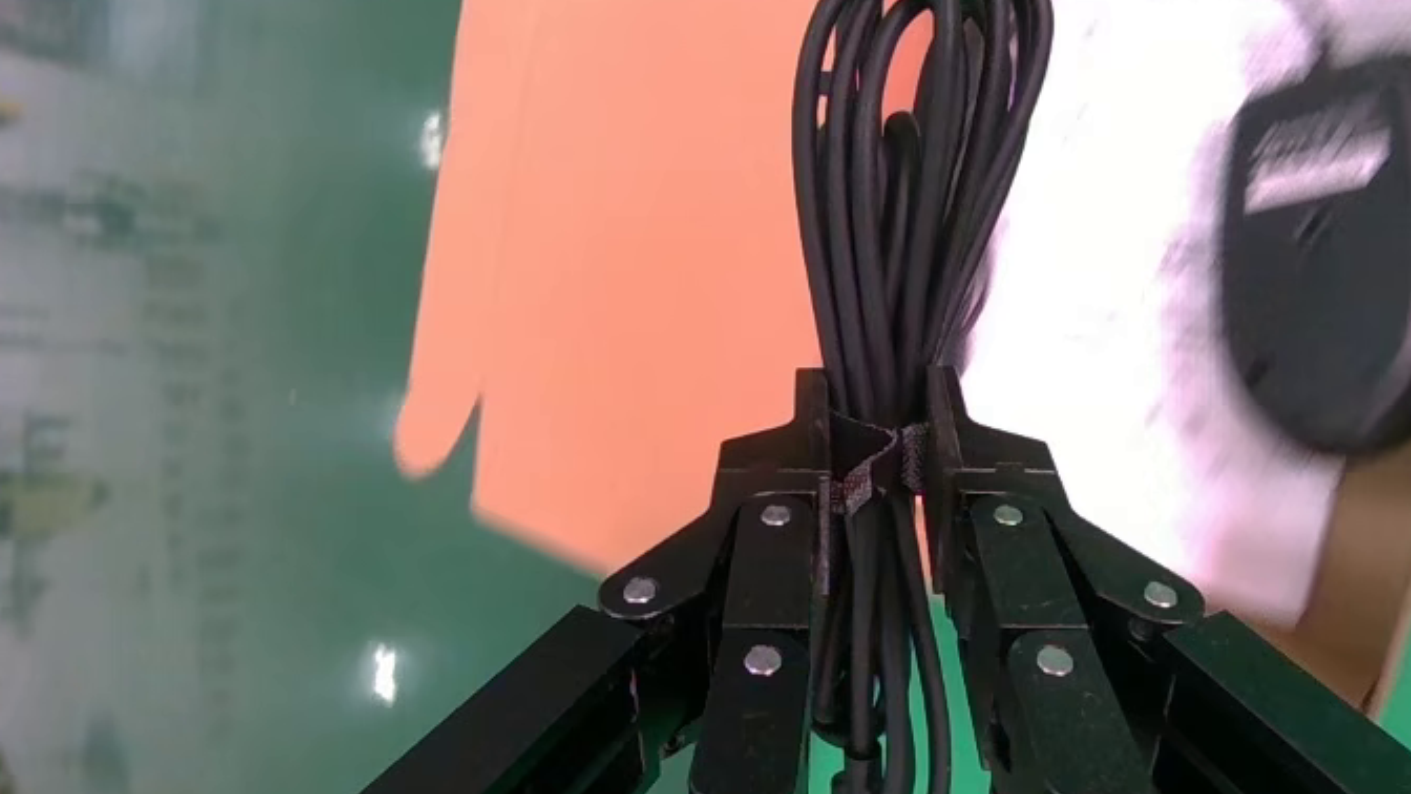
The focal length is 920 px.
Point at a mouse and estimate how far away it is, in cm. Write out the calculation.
Pixel: (1346, 255)
Opposite edges: (1325, 59), (1369, 454)
Size in the image = sqrt((1369 - 1325)^2 + (454 - 59)^2) = 397 px
Actual size ≈ 10.3 cm
Depth = focal length * actual size / size in the image = 920 * 10.3 / 397 = 23.9 cm
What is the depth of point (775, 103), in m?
0.311
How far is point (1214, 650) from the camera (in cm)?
10.0
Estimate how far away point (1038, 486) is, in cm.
13.3
